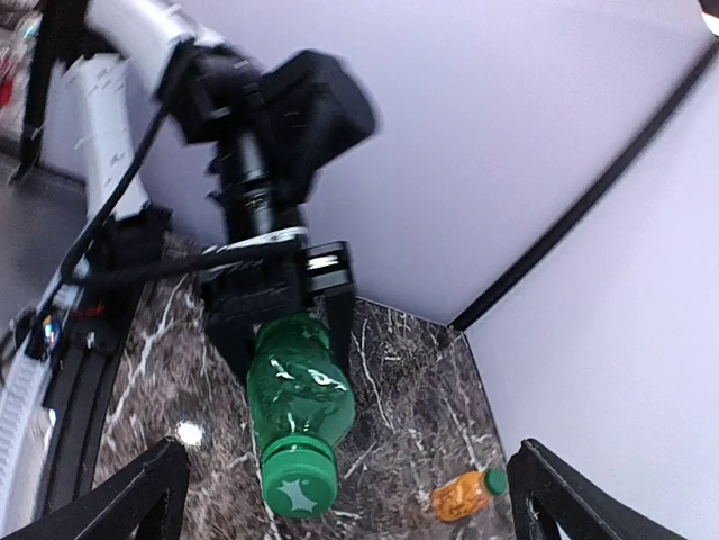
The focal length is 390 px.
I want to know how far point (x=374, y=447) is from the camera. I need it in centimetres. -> 54.4 centimetres
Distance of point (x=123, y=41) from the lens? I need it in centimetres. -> 26.9 centimetres
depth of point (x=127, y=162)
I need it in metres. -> 0.369 metres
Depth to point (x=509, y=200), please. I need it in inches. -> 28.0 inches
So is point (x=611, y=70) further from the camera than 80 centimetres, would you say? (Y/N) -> N
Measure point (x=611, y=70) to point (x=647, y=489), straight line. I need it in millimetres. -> 730 millimetres
